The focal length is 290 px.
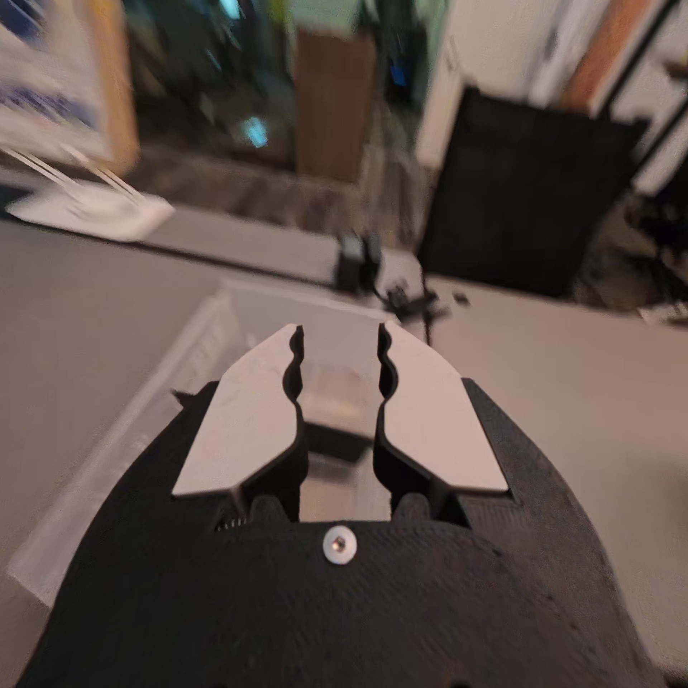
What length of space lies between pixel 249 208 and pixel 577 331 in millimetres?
2216

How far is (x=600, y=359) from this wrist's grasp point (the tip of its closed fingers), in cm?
62.1

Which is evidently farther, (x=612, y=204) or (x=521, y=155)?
(x=612, y=204)

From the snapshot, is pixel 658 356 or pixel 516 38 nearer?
pixel 658 356

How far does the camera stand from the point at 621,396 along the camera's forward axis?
486 millimetres

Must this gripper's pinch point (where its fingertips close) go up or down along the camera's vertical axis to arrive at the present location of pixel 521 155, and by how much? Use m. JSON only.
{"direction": "up", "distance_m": 0.413}

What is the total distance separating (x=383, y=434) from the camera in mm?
75

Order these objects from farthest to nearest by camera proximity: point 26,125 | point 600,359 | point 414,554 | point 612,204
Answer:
1. point 612,204
2. point 600,359
3. point 26,125
4. point 414,554

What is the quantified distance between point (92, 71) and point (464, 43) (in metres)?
3.812

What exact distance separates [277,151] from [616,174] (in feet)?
8.888

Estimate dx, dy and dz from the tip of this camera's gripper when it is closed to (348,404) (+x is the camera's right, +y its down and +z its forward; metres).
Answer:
(0.007, 0.086, 0.234)

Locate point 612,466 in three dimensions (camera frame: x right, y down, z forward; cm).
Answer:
(37.0, 16.8, 39.8)

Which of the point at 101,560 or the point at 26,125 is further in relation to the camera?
the point at 26,125

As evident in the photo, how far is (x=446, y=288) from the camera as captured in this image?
24.54 inches

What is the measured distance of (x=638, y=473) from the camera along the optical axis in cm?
39.8

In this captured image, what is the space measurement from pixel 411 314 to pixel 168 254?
17.63 inches

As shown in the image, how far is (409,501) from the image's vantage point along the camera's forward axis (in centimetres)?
6.0

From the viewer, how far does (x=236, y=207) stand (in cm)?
214.3

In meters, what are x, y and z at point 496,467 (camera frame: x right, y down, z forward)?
(0.035, 0.029, 0.067)

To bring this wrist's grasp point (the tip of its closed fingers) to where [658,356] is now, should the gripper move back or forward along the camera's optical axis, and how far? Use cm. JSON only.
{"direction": "forward", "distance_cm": 42.5}

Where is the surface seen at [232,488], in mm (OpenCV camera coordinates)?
(-24, 32, 63)

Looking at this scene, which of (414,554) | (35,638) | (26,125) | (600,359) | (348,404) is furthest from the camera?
(600,359)

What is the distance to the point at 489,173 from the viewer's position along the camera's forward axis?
0.662 metres

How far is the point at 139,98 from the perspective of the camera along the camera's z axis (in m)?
3.170

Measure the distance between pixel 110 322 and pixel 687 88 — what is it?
2519 mm

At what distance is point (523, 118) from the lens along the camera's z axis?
0.610 m

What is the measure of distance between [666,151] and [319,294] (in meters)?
3.444
